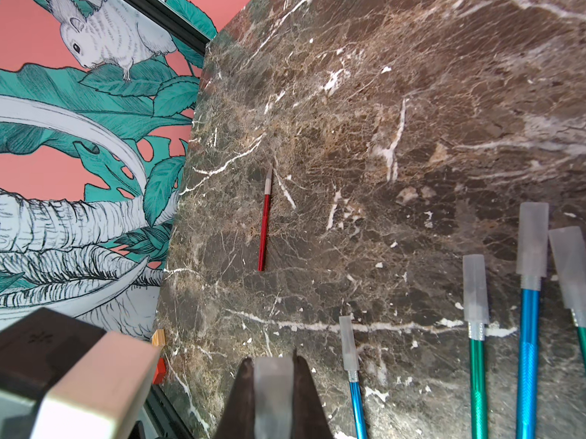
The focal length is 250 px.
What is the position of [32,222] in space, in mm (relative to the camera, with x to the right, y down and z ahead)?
(-471, 4, 412)

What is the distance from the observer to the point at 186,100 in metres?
0.621

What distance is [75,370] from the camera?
2.60 inches

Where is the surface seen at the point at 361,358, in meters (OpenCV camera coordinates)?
(0.057, 0.110, 0.219)

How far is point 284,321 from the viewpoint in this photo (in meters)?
0.282

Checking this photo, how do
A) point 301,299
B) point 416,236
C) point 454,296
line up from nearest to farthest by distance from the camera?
point 454,296
point 416,236
point 301,299

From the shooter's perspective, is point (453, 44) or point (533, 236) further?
point (453, 44)

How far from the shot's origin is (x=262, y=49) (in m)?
0.426

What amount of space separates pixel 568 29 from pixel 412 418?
258 millimetres

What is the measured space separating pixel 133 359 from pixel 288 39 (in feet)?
1.386

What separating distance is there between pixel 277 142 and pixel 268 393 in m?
0.311

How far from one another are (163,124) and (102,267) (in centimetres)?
33.0

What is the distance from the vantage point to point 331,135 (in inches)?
11.36

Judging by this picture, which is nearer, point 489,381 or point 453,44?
point 489,381

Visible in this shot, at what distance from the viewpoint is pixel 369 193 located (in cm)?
24.4

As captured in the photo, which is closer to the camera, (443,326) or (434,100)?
(443,326)

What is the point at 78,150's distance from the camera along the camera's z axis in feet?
1.511

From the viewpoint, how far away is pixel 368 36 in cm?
28.2

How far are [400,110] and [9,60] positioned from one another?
2.016ft

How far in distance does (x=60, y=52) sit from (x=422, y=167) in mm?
637

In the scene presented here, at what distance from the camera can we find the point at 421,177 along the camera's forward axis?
0.710 ft

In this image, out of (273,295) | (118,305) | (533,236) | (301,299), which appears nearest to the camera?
(533,236)

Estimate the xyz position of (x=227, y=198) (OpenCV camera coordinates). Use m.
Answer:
(-0.109, -0.032, 0.411)
